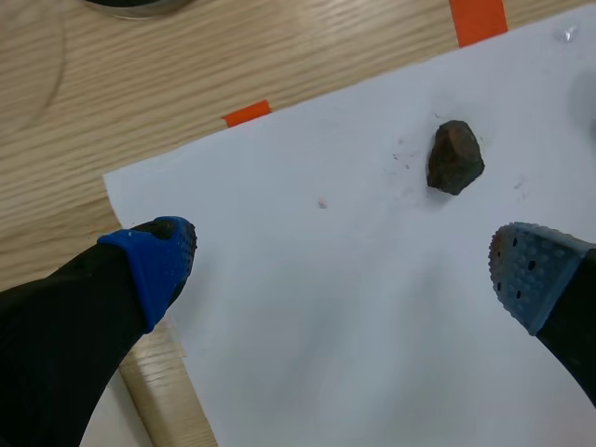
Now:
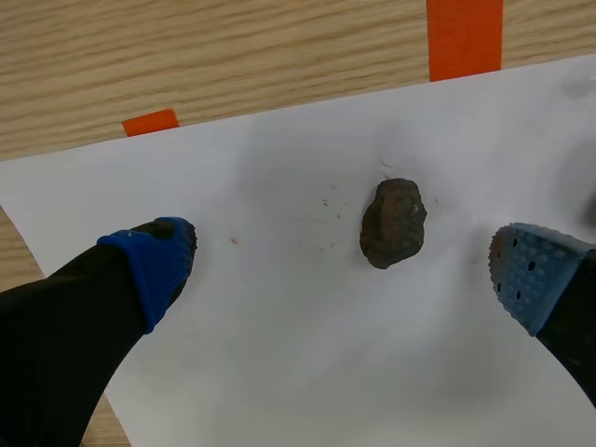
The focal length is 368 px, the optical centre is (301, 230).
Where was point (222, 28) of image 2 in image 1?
[302, 33]
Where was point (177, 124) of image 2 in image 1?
[270, 111]
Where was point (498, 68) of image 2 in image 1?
[506, 31]
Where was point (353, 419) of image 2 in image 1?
[447, 372]
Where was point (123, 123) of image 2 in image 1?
[224, 117]
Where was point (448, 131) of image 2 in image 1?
[480, 83]
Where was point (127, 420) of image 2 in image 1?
[222, 430]
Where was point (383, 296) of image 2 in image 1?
[454, 233]
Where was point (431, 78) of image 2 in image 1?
[460, 45]
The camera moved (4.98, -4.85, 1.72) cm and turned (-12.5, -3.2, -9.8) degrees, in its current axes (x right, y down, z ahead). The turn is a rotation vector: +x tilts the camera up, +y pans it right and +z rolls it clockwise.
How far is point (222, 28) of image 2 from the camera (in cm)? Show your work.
Same point in image 1: (302, 33)
Lens distortion: small
Corrected for the turn = (302, 33) rotated by (12.5, 3.2, 9.8) degrees = (371, -81)
Parallax in x = 371 - 222 = 149 px
Pixels from centre = 371 - 301 = 70 px
Depth = (focal length * move right - pixels from centre * move ahead) / parallax = (368 * 4.98 - 70 * 1.72) / 149 = (1832.64 - 120.4) / 149 = 1712.24 / 149 = 11.5 cm
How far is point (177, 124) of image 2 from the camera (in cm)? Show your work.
Same point in image 1: (270, 111)
Lens distortion: small
Corrected for the turn = (270, 111) rotated by (12.5, 3.2, 9.8) degrees = (319, 12)
Parallax in x = 319 - 177 = 142 px
Pixels from centre = 319 - 301 = 18 px
Depth = (focal length * move right - pixels from centre * move ahead) / parallax = (368 * 4.98 - 18 * 1.72) / 142 = (1832.64 - 30.96) / 142 = 1801.68 / 142 = 12.7 cm
